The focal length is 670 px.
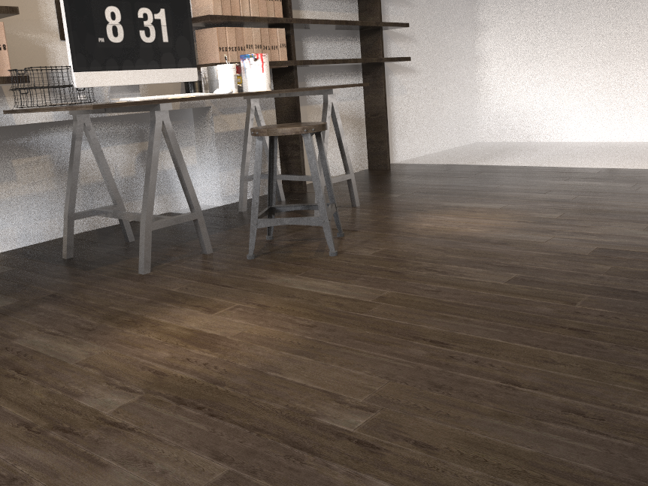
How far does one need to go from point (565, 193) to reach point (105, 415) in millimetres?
2795

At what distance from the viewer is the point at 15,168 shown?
321cm

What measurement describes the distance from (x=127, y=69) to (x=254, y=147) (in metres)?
1.35

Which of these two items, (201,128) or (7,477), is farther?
(201,128)

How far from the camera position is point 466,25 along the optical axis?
241 inches

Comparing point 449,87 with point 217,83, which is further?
point 449,87

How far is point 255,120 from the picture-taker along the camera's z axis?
380 cm

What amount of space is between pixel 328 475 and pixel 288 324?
77 cm

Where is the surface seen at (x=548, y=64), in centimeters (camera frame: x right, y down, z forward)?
(202, -161, 587)

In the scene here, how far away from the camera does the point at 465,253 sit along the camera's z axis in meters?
2.53

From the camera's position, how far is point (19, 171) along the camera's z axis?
10.6 ft

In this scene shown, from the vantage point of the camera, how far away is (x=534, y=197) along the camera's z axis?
11.5 ft

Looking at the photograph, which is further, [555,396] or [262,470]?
[555,396]

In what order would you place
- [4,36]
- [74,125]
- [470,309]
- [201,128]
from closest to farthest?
1. [470,309]
2. [4,36]
3. [74,125]
4. [201,128]

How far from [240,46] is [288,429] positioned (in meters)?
2.74

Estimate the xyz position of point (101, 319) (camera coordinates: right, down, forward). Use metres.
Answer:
(-0.70, 0.24, 2.12)

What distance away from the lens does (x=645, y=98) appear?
543cm

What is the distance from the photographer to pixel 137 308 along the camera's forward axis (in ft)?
7.24

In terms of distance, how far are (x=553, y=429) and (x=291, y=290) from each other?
3.77 ft

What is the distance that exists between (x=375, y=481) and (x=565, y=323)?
0.86 metres

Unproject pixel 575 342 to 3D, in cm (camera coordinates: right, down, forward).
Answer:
(63, 25, 166)

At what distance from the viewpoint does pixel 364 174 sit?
15.8 ft

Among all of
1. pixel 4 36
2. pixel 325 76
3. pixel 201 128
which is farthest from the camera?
pixel 325 76
